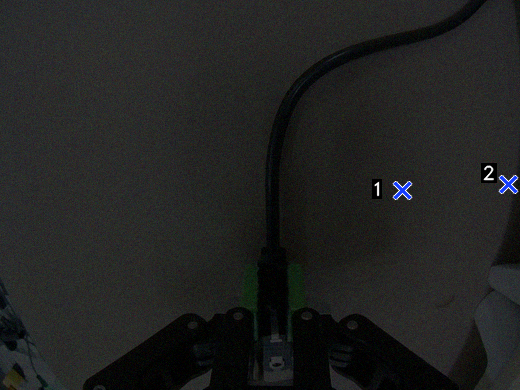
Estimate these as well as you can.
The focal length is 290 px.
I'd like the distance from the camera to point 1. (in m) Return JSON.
{"estimate_m": 0.144}

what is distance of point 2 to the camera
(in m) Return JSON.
{"estimate_m": 0.140}

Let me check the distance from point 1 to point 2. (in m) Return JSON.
{"estimate_m": 0.082}

